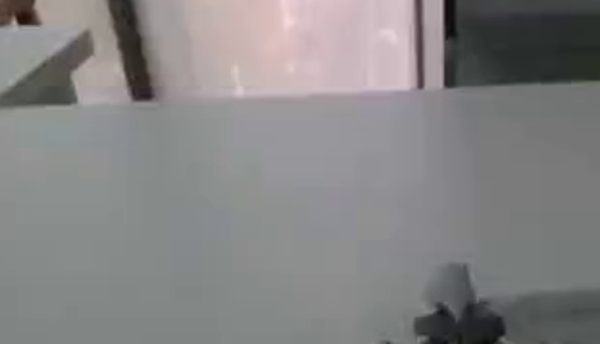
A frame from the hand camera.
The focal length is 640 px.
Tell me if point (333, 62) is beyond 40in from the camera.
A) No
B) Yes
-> B
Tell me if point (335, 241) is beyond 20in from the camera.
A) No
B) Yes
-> A
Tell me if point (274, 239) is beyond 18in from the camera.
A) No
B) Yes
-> A
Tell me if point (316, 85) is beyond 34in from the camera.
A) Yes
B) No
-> A
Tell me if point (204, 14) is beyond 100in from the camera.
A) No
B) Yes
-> A
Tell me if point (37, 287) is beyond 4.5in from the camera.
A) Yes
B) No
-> A
